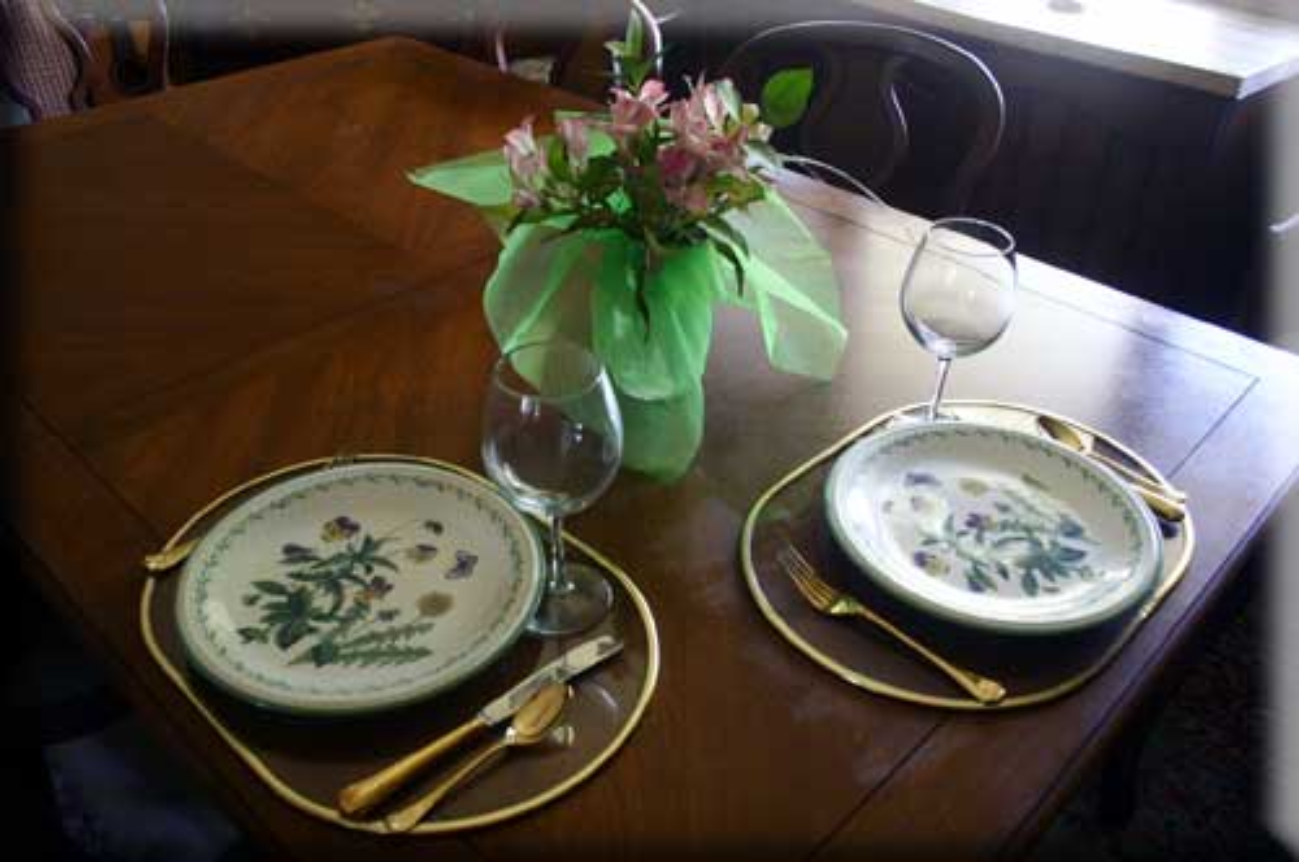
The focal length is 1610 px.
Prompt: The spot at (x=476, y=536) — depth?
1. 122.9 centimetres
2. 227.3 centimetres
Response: 1

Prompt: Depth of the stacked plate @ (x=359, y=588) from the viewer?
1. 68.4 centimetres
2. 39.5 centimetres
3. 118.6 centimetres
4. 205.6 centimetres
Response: 3

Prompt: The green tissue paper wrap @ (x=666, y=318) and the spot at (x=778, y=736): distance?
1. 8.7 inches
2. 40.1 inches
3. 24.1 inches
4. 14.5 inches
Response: 4

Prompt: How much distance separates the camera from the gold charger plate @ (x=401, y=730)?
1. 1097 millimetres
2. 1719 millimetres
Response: 1

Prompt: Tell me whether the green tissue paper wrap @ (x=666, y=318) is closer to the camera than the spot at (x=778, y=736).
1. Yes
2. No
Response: 2

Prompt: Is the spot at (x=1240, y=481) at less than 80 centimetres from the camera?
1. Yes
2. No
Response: 2

